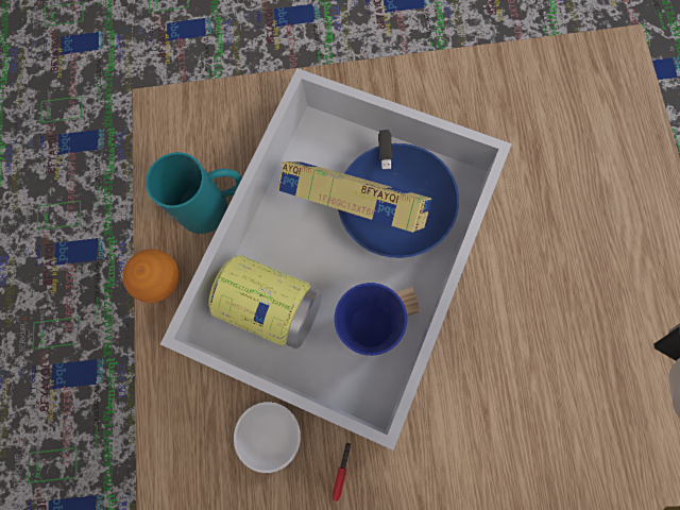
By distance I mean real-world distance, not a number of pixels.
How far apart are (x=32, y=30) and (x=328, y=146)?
58.30 inches

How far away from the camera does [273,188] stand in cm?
76.2

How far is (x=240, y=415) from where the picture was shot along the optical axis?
692mm

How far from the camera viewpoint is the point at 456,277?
2.113ft

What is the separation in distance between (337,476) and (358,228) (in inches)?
12.34

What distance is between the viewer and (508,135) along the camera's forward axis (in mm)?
765

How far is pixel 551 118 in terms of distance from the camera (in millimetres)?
767

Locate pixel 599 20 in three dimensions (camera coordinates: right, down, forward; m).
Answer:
(0.784, -0.707, 1.625)

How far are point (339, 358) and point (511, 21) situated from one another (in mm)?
1370

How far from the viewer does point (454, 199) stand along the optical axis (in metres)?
0.703

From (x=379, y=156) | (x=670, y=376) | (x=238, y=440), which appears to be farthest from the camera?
(x=379, y=156)

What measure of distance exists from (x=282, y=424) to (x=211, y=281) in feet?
0.667

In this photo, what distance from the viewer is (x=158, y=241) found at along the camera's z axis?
2.481ft

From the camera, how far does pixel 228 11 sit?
67.26 inches

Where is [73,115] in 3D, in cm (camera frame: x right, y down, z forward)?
(-81.5, -42.8, 164.9)

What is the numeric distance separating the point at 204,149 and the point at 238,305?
0.885 feet

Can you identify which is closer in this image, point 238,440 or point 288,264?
point 238,440

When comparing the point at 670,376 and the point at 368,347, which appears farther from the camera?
the point at 368,347

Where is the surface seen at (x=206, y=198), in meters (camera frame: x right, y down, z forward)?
(-0.167, -0.071, 0.675)

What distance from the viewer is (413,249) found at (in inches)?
27.68

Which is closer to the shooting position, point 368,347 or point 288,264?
point 368,347

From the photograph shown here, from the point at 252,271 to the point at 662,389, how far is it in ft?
1.738

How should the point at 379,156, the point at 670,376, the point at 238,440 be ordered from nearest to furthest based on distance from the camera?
the point at 670,376 < the point at 238,440 < the point at 379,156
